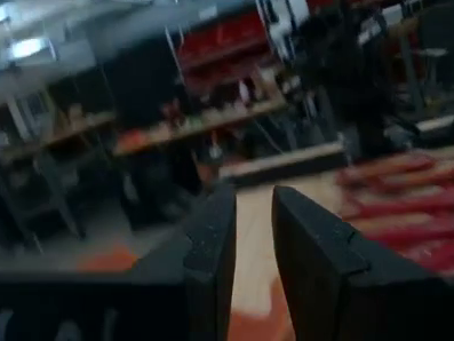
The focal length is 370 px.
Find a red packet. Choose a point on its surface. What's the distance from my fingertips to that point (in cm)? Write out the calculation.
Where the fingertips would meet: pixel (259, 203), depth ~ 11.0 cm
Red packet: pixel (412, 161), depth ~ 61.4 cm
Ahead = object depth - fingertip depth = 61.4 - 11.0 = 50.4 cm
Right of the fingertips ~ 30.1 cm
Down from the fingertips ~ 1.9 cm
Distance = sqrt(ahead**2 + right**2 + down**2) = sqrt(50.4**2 + 30.1**2 + 1.9**2) = 58.7 cm
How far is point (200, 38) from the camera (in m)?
4.235
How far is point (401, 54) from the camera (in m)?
3.112
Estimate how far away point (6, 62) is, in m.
4.638
